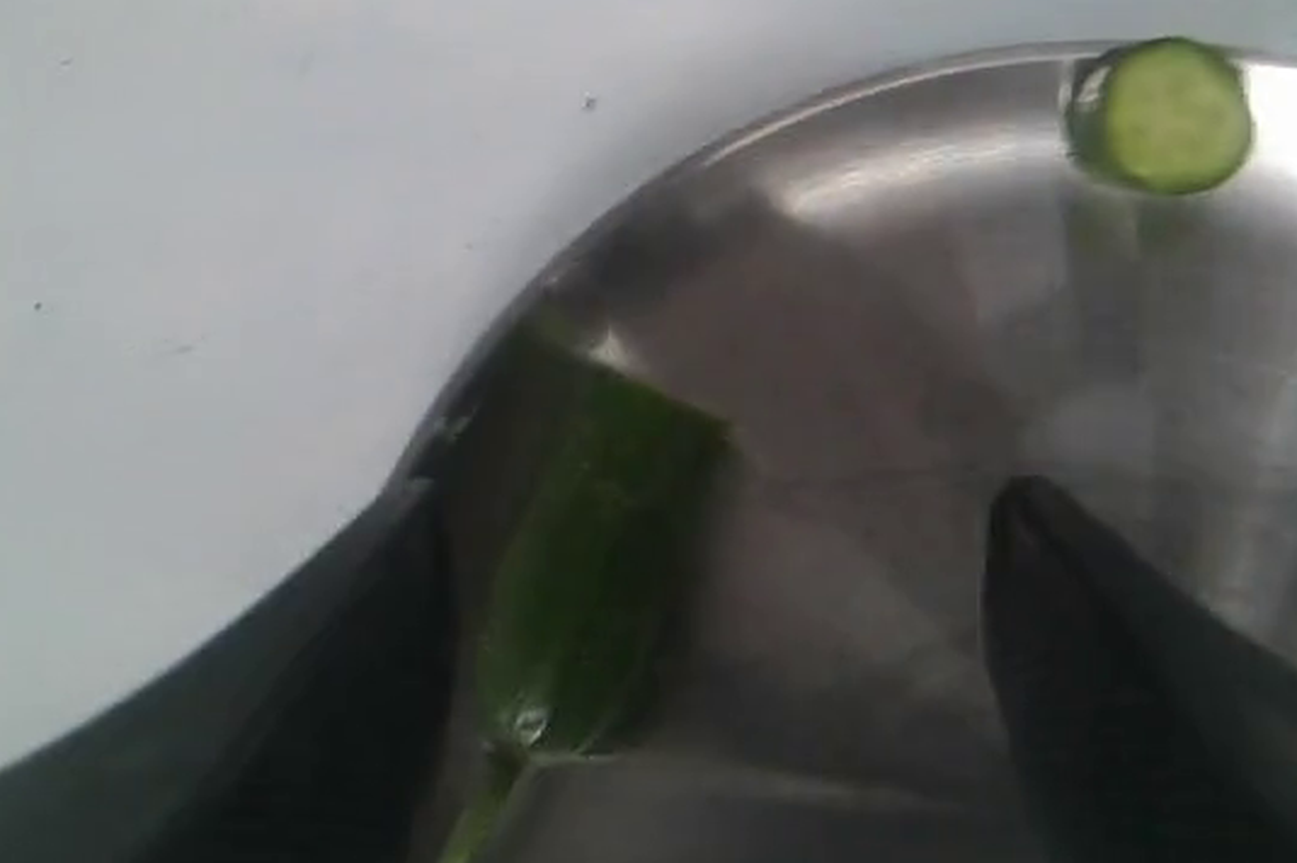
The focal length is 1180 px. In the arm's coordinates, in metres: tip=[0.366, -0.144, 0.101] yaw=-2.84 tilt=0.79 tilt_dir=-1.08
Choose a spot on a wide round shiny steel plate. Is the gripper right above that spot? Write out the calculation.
Wide round shiny steel plate: at (924, 313)
Where the gripper would land: (813, 687)
Offset right in the image: about 0.023 m
Offset up in the image: about 0.063 m
Image right, in the arm's axes = (cos(yaw), sin(yaw)) = (cos(-2.84), sin(-2.84)) = (-0.955, -0.297)
Image up, in the arm's axes = (-sin(yaw), cos(yaw)) = (0.297, -0.955)
Move = offset right * image right + offset up * image up = 0.023 * (-0.955, -0.297) + 0.063 * (0.297, -0.955) = (-0.003, -0.067) m
New position = tip + move = (0.366, -0.144) + (-0.003, -0.067) = (0.363, -0.211) m
Length of the move = sqrt((-0.003)^2 + (-0.067)^2) = 0.067 m
Lined up (within 0.02 m)? 0.067 >= 0.02, so no
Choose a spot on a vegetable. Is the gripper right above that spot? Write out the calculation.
Vegetable: at (1160, 119)
Where the gripper would land: (813, 687)
Offset right in the image: about 0.064 m
Offset up in the image: about 0.089 m
Image right, in the arm's axes = (cos(yaw), sin(yaw)) = (cos(-2.84), sin(-2.84)) = (-0.955, -0.297)
Image up, in the arm's axes = (-sin(yaw), cos(yaw)) = (0.297, -0.955)
Move = offset right * image right + offset up * image up = 0.064 * (-0.955, -0.297) + 0.089 * (0.297, -0.955) = (-0.035, -0.104) m
New position = tip + move = (0.366, -0.144) + (-0.035, -0.104) = (0.331, -0.248) m
Length of the move = sqrt((-0.035)^2 + (-0.104)^2) = 0.110 m
Lined up (within 0.02 m)? 0.110 >= 0.02, so no
